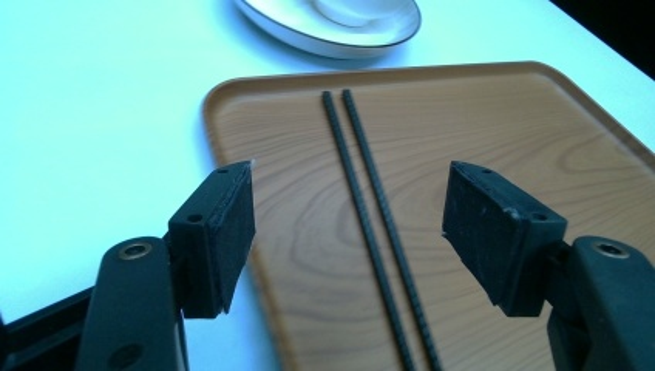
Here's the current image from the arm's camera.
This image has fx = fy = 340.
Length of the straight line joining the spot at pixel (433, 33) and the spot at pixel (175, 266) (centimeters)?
around 37.1 cm
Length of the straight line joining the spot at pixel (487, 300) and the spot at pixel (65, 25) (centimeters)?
around 31.2 cm
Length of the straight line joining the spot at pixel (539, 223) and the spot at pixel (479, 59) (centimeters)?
around 33.7 cm
